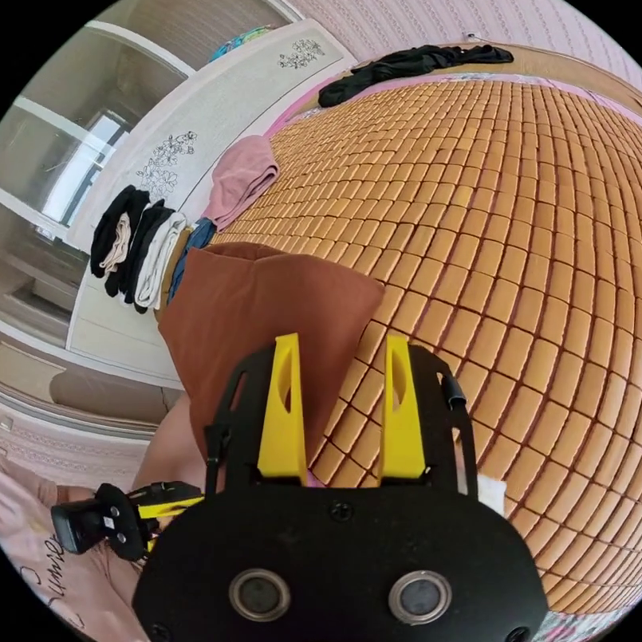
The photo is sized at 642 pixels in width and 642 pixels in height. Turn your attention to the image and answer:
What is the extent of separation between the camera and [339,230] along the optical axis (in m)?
0.298

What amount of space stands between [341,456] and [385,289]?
0.168 meters

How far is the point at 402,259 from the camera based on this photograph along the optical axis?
0.222m

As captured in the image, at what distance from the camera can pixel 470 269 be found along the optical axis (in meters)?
0.177

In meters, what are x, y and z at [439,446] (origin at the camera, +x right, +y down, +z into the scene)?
(0.038, 0.040, 0.058)

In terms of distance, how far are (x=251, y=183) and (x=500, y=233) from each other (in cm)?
58.3

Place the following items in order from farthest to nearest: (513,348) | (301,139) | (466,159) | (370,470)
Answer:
(301,139) > (466,159) > (370,470) > (513,348)

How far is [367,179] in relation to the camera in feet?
1.033

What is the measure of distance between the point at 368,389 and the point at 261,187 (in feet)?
1.903

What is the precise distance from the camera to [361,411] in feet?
0.625

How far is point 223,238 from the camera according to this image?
58.5 cm

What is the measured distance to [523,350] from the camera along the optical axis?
129 millimetres

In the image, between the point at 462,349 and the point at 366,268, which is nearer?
the point at 462,349

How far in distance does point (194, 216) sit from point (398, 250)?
1032 millimetres

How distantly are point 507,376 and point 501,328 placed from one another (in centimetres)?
4.1

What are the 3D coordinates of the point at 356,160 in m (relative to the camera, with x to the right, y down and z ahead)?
(0.057, -0.297, 0.352)

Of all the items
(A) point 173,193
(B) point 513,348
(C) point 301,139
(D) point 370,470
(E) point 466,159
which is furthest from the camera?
(A) point 173,193

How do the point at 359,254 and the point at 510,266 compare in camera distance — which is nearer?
the point at 510,266

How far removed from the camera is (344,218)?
0.302 metres

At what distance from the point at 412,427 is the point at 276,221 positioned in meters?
0.446

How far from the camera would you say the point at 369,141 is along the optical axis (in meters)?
0.363

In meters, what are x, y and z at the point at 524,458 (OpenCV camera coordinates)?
(0.149, 0.101, 0.100)
